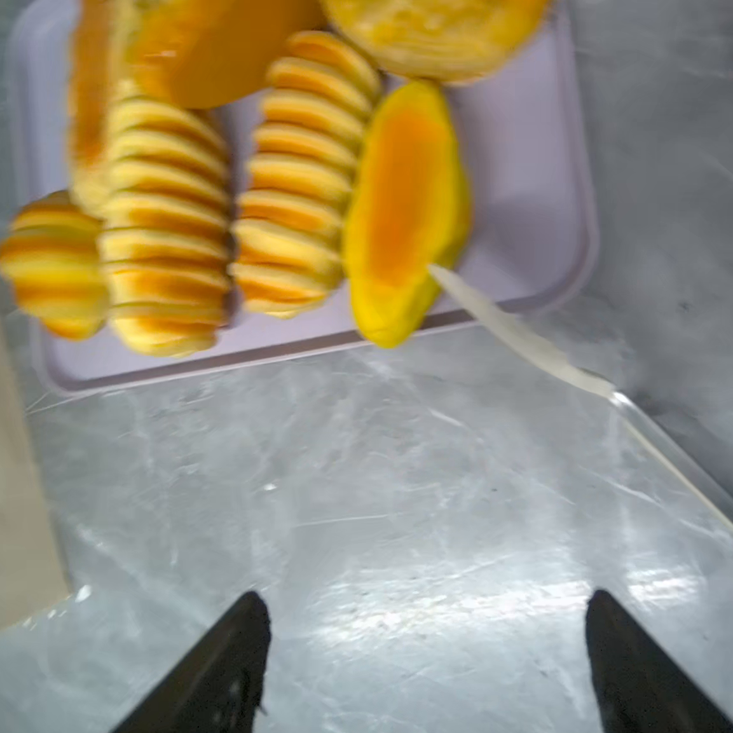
Q: Someone faces the lens and wants the oval bun at (403, 212). Starting from the ridged loaves at (166, 218), which way should they reach, their left or right? Return JSON.
A: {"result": "left"}
Q: If the ridged loaves at (166, 218) were slid straight up to the top edge of the photo, would it still be in the left half? Return JSON.
A: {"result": "yes"}
